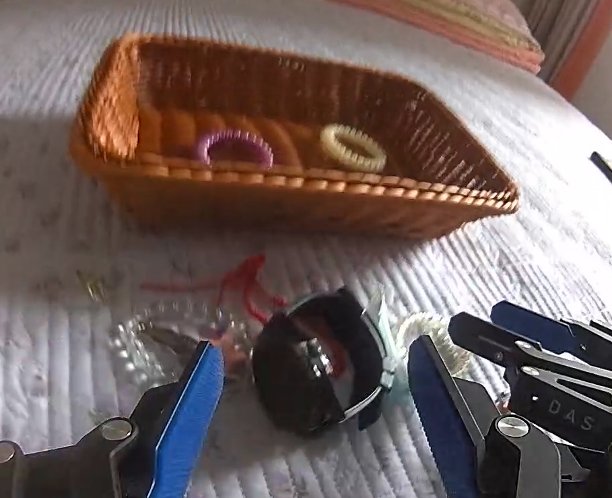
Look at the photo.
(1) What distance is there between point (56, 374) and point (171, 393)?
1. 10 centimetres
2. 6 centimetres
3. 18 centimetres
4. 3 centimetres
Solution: 1
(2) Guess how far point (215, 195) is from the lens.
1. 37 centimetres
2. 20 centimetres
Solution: 2
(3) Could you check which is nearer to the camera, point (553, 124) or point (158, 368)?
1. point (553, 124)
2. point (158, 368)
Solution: 2
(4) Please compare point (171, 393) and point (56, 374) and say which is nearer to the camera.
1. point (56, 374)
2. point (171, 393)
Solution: 2
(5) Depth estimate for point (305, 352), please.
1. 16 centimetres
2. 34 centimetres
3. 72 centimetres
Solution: 1
